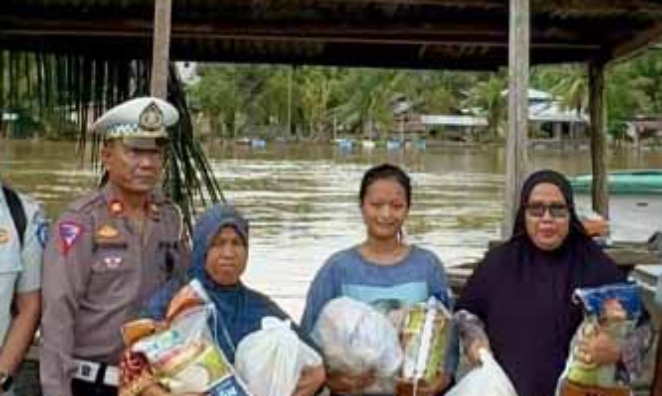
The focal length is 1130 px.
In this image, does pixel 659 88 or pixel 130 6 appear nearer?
pixel 130 6

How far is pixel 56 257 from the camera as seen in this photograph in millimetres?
3431

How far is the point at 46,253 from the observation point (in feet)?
11.4

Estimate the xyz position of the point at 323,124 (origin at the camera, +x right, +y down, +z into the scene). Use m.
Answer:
(-0.42, -4.59, 72.83)

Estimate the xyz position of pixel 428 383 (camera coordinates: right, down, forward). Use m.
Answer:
(0.30, 0.56, 3.42)

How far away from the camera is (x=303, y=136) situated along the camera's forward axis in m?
73.2

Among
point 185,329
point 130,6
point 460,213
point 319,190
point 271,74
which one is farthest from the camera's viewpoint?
point 271,74

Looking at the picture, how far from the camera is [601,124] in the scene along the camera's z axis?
9.07m

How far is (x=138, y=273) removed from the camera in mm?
3498

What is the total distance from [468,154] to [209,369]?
176 feet

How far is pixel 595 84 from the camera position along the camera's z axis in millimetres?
8894

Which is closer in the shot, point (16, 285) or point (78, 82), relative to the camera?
point (16, 285)

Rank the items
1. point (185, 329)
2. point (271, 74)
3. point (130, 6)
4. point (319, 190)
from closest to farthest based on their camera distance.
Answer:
point (185, 329)
point (130, 6)
point (319, 190)
point (271, 74)

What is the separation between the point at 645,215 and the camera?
1843cm

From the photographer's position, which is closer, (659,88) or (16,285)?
(16,285)

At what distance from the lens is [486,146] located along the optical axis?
6209 centimetres

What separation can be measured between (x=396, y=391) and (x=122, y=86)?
5787 millimetres

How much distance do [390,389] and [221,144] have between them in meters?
61.9

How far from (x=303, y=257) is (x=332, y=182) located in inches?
732

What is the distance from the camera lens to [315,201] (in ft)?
85.8

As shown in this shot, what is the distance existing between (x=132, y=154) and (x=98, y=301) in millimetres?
451

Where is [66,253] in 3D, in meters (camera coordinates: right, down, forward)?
(-0.77, 0.17, 3.44)

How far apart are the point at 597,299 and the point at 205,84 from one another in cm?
6862
